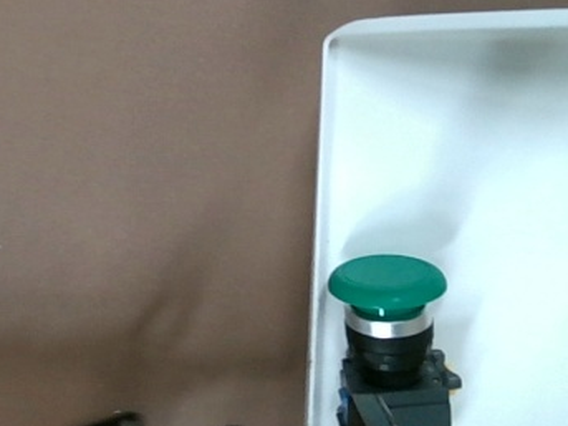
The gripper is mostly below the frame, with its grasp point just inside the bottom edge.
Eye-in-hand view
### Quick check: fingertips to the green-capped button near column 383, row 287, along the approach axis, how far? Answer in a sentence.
Measured along the approach axis, the fingertips are short of the green-capped button near column 383, row 287 by 0.044m.

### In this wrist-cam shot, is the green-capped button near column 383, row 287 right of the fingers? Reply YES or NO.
YES

